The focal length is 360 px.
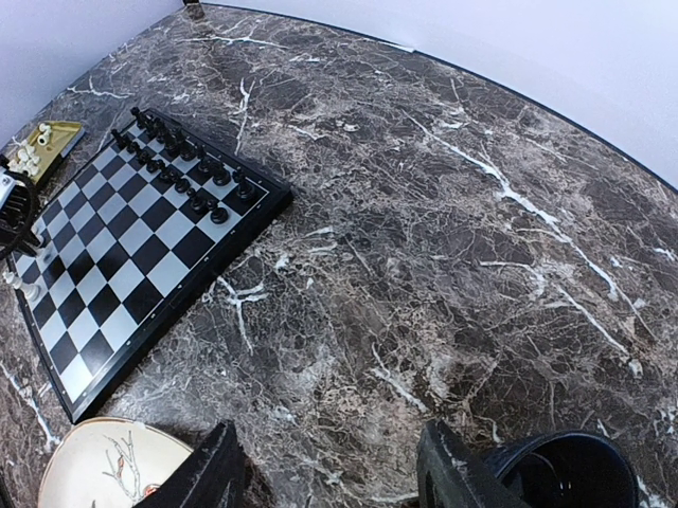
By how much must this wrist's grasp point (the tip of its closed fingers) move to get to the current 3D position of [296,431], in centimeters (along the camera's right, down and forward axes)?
(-2.3, 6.9, 13.5)

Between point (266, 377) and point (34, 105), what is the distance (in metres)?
0.816

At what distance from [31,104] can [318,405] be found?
861 millimetres

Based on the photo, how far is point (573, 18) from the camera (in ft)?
0.860

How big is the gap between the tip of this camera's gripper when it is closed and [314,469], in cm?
15.1

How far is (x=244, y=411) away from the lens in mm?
240

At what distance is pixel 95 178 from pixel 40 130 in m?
0.316

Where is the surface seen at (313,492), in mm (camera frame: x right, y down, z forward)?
(-11, 158, 206)

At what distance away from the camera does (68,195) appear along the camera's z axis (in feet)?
1.207

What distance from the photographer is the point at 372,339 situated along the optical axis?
0.254 metres

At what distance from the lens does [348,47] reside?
0.449 m

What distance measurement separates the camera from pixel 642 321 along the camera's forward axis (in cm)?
21.9

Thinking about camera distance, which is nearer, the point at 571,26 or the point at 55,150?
the point at 571,26

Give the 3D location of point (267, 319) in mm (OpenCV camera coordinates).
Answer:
(-47, 49, 273)

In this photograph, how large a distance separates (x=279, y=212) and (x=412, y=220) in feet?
0.381

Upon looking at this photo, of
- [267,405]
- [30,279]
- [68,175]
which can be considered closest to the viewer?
[267,405]

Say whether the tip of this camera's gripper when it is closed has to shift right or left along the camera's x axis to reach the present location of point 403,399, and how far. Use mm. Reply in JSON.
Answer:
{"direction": "right", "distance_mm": 49}

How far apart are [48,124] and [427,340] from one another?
70.2 centimetres

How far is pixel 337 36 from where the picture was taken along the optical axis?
0.470m

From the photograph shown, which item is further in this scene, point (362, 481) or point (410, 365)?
point (410, 365)

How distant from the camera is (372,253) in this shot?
11.30 inches

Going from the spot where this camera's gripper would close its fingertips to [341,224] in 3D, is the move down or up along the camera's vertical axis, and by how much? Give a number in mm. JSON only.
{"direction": "up", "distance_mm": 77}

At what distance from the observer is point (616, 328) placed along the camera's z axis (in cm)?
22.2

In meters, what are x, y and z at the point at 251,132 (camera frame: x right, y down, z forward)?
(-0.086, -0.136, 0.382)

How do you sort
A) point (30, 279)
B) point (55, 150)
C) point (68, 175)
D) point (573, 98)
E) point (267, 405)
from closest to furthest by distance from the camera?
point (267, 405) → point (30, 279) → point (573, 98) → point (68, 175) → point (55, 150)

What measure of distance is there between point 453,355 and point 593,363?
0.373 ft

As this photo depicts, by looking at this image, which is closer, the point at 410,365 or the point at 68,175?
the point at 410,365
